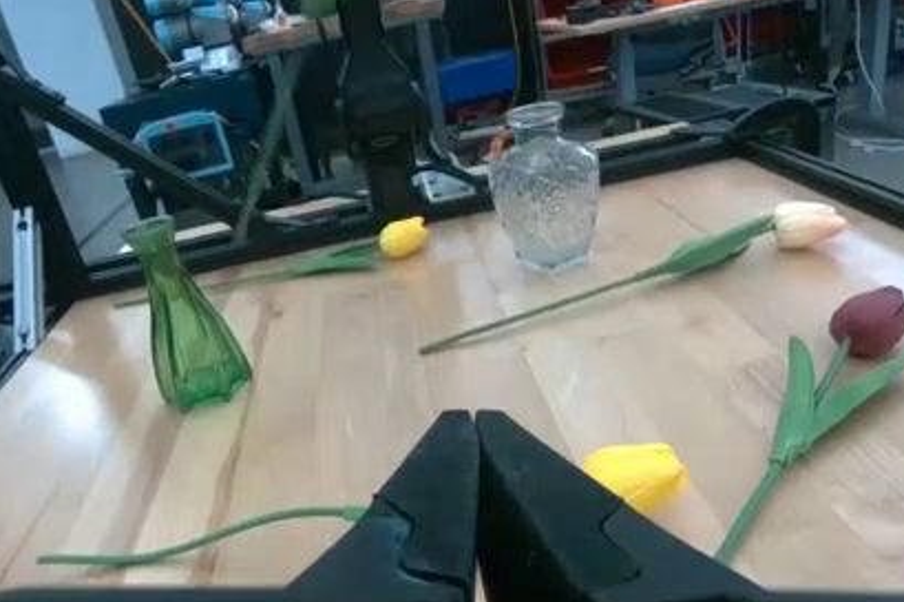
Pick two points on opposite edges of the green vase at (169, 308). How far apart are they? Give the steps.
Physical size: about 13.1 cm
Edges: (130, 229), (216, 401)
Size in the image = sqrt((216 - 130)^2 + (401 - 229)^2) = 192 px
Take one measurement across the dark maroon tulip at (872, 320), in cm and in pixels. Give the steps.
Physical size: about 3.3 cm
Edges: (851, 299), (896, 344)
Size in the image = sqrt((896 - 851)^2 + (344 - 299)^2) = 64 px
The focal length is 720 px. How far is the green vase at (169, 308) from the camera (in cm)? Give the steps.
Depth = focal length * physical size / size in the image = 720 * 13.1 / 192 = 49.1 cm
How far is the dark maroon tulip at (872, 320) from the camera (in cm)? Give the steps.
Depth = focal length * physical size / size in the image = 720 * 3.3 / 64 = 37.1 cm
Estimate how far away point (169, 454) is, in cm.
45.3
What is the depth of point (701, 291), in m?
0.504
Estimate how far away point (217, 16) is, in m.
2.650
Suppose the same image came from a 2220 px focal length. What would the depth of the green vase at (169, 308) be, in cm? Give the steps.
Depth = focal length * physical size / size in the image = 2220 * 13.1 / 192 = 151.5 cm
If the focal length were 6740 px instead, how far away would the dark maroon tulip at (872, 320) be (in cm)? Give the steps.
Depth = focal length * physical size / size in the image = 6740 * 3.3 / 64 = 347.5 cm
